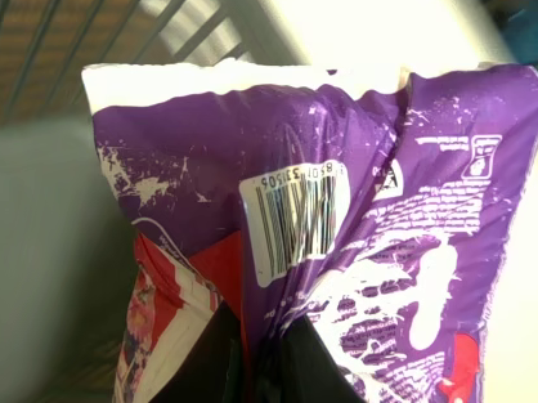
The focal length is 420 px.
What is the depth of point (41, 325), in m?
0.368
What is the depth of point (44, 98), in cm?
40.1
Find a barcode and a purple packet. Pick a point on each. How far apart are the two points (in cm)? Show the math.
Barcode: at (297, 197), depth ≈ 9.1 cm
Purple packet: at (361, 175), depth ≈ 10.2 cm
Difference in the image plane ≈ 1.7 cm
Depth difference = 10.2 - 9.1 = 1.1 cm
Total distance = sqrt(difference in the image plane^2 + depth difference^2) = sqrt(1.7^2 + 1.1^2) = 2.0 cm
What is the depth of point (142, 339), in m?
0.106
